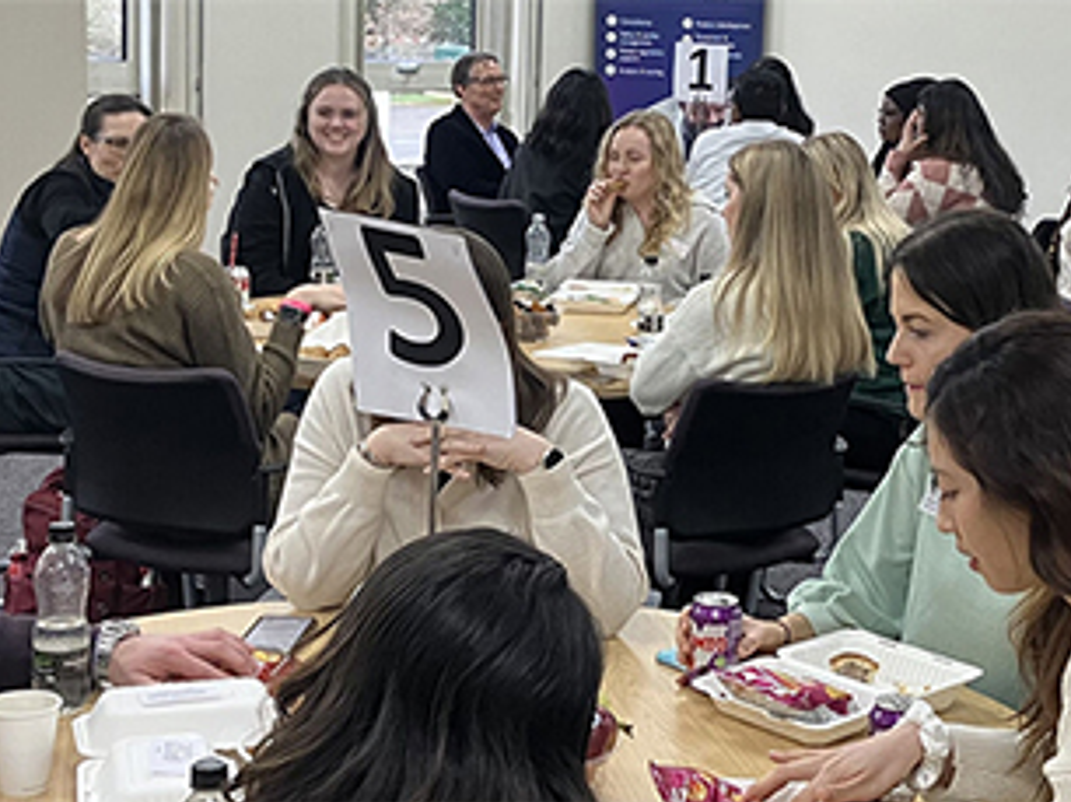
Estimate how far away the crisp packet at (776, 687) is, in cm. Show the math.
Opposite edges: (716, 675), (851, 709)
Physical span ~ 16.3 cm
Apparent span = sqrt((851 - 716)**2 + (709 - 675)**2) = 139 px
Focal length ~ 2110 px
Distance from the camera = focal length * physical span / apparent span = 2110 * 16.3 / 139 = 247.4 cm
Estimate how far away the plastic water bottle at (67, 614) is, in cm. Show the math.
Opposite edges: (69, 520), (66, 707)
Physical span ~ 21.3 cm
Apparent span = sqrt((69 - 66)**2 + (707 - 520)**2) = 187 px
Distance from the camera = focal length * physical span / apparent span = 2110 * 21.3 / 187 = 240.3 cm
